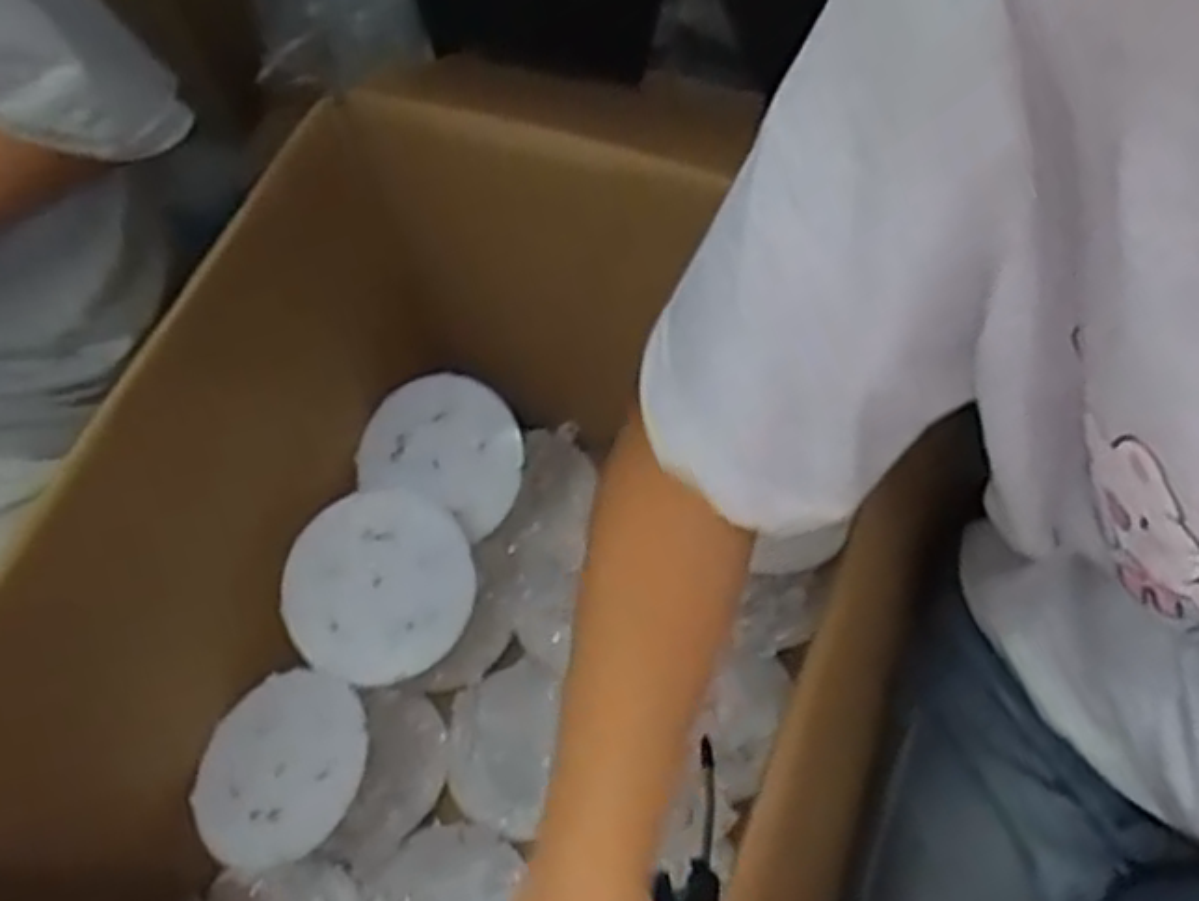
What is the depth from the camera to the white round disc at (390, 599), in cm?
77.8
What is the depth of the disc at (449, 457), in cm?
85.0
